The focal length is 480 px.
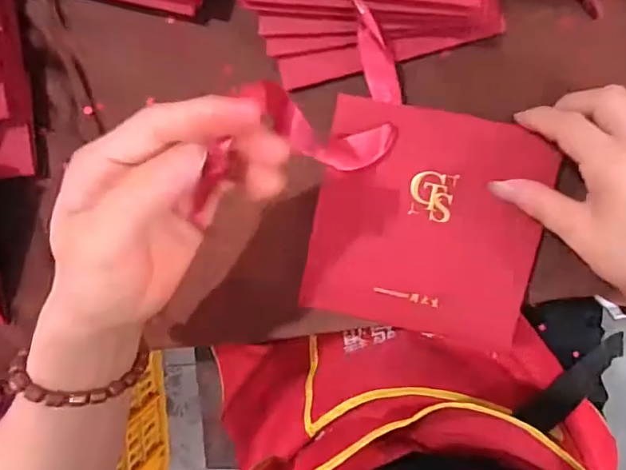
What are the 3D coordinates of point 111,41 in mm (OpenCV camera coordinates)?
(-130, -126, 326)

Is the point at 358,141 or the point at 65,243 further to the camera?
the point at 358,141

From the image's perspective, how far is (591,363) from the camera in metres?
0.395

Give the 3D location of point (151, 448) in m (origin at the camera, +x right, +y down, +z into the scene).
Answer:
(-0.293, 0.389, 0.910)

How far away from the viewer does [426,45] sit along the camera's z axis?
0.949 ft

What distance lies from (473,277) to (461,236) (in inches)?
1.06

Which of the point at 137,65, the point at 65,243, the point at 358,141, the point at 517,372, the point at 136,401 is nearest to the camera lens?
the point at 65,243

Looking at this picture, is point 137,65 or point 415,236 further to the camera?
point 137,65

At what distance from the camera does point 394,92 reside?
29.3cm

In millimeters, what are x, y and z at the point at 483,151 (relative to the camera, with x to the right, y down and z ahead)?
(105, -51, 288)

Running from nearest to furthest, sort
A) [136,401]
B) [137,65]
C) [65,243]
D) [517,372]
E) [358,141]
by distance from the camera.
[65,243], [358,141], [137,65], [517,372], [136,401]

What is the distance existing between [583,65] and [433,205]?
0.406 feet

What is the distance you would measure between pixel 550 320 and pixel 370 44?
0.265 metres

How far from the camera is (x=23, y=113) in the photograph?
344 mm

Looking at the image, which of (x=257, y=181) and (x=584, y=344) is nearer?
(x=257, y=181)

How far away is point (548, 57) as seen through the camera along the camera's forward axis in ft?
0.941

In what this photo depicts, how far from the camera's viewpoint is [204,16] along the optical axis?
1.038ft

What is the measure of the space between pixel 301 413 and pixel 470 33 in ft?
0.998

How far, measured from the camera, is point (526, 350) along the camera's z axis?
372 mm

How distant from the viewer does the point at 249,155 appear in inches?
7.89

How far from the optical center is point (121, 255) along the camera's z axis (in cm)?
19.8

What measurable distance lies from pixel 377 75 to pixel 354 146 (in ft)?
0.152

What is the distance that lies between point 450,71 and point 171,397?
0.830 meters
